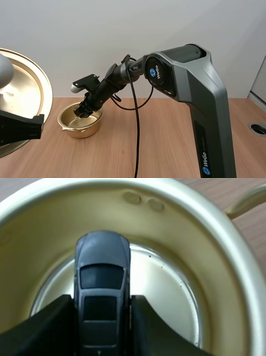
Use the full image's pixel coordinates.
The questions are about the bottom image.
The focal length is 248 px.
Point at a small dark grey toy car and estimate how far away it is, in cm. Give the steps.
Pixel: (101, 302)
Opposite edges: (75, 305), (129, 307)
Span in the image = √((129 − 75)² + (307 − 305)²) = 54 px
Actual span ≈ 2.2 cm
Distance from the camera = focal length × actual span / span in the image = 248 × 2.2 / 54 = 10.1 cm
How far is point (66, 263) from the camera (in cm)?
17.1
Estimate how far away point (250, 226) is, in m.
0.18
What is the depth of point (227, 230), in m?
0.11
